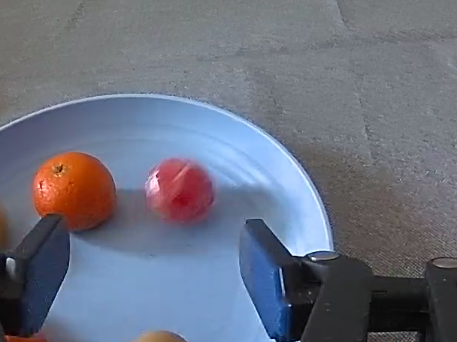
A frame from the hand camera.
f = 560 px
To make the orange at (74, 189)'s bounding box enclose the blurred red fruit at (180, 189) as well, do you extend it on the left or right side?
[A] right
[B] left
A
Suppose the blurred red fruit at (180, 189) is centered in the frame; which way should the camera turn to center the orange at (74, 189) instead, right or left?
[A] right
[B] left
B
